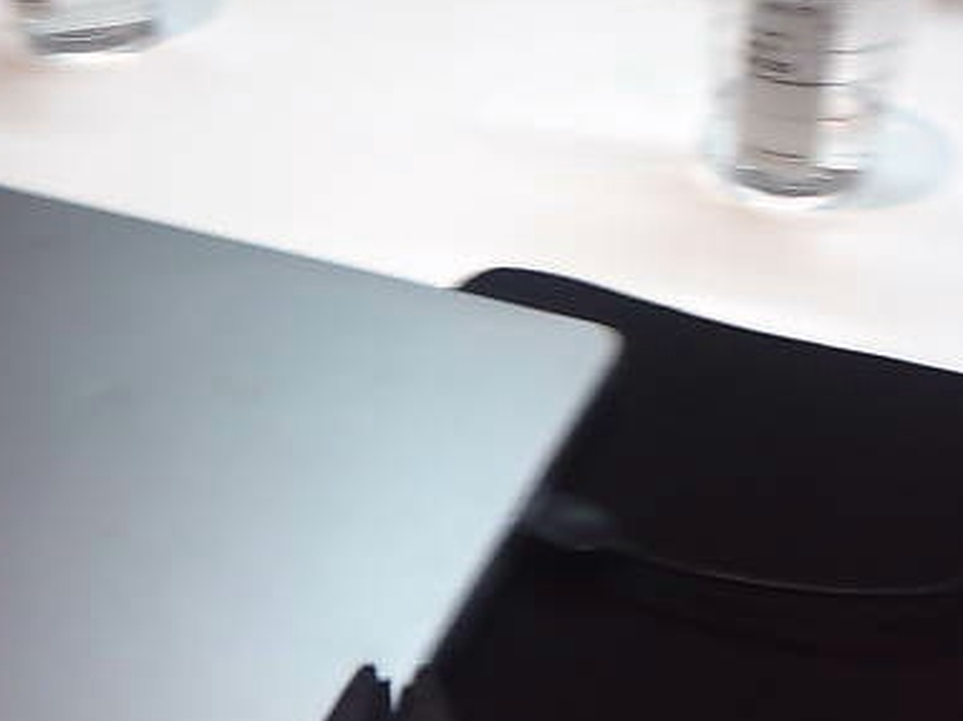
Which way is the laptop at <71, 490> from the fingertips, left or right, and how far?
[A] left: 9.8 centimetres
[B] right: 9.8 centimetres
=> [A]
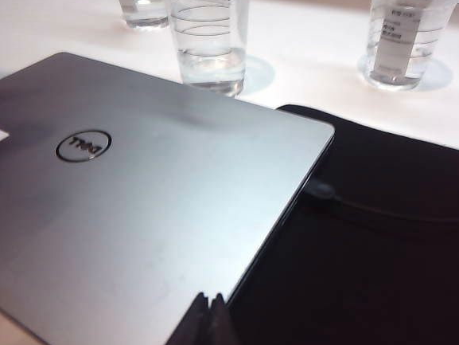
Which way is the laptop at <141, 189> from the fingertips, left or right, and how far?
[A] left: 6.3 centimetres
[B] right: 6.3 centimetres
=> [A]
